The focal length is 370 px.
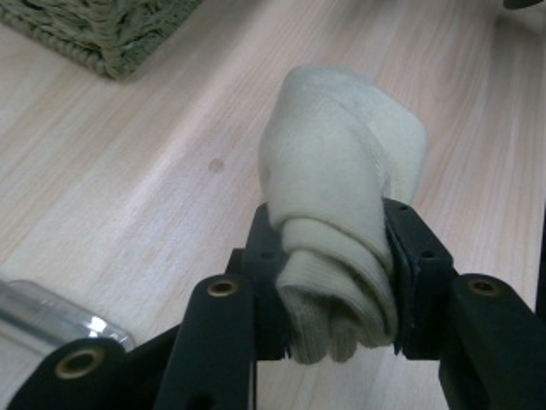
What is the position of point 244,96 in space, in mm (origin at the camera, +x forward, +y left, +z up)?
(165, 12, 48)

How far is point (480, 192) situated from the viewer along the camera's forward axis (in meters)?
0.17

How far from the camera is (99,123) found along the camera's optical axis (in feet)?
0.48

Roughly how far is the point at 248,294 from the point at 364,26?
0.19 m

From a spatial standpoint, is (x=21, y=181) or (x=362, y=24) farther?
(x=362, y=24)

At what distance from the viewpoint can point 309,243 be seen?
73 mm

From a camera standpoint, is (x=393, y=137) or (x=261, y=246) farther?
(x=393, y=137)

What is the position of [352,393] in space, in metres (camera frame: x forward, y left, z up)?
(0.124, -0.027, -0.064)

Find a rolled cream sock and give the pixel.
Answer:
(336,197)

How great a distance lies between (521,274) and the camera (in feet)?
0.52

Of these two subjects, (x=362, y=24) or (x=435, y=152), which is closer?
(x=435, y=152)

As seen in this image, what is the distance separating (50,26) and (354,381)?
0.17 metres

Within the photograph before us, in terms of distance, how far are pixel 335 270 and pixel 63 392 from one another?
48mm

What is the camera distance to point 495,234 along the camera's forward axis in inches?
6.48

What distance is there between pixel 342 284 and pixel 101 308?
3.34 inches

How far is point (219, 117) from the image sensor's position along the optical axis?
0.16 m

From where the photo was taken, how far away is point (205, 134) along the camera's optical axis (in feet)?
0.50

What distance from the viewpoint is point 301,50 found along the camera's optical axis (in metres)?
0.18
